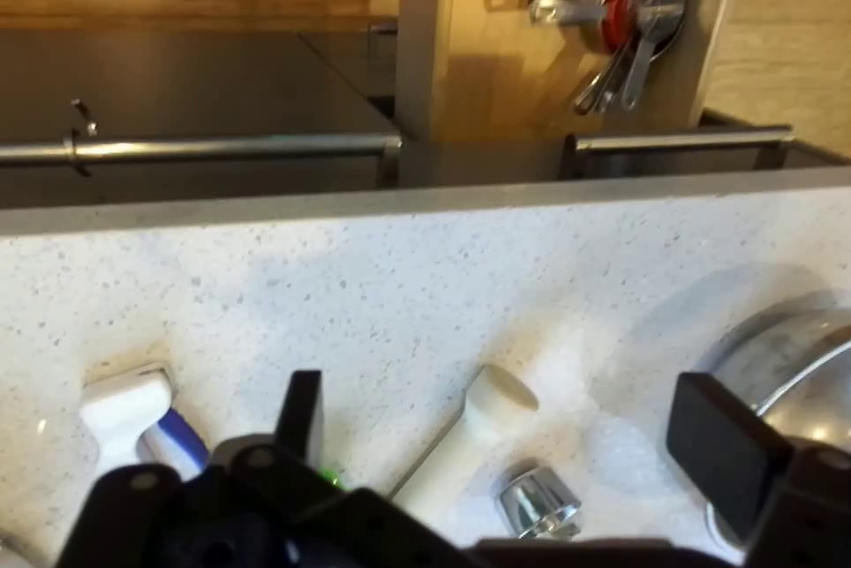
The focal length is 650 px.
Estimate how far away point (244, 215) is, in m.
0.318
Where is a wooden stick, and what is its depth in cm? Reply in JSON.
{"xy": [460, 446], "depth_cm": 38.4}
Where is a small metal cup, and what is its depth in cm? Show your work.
Position in the image: (539, 503)
Edges: (497, 497), (579, 501)
Size in pixels = √((579 - 497)² + (501 - 497)²) = 82 px
True size ≈ 5.2 cm
Distance = focal length · true size / size in pixels = 650 · 5.2 / 82 = 41.2 cm
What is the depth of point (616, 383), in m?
0.429
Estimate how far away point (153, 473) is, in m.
0.108
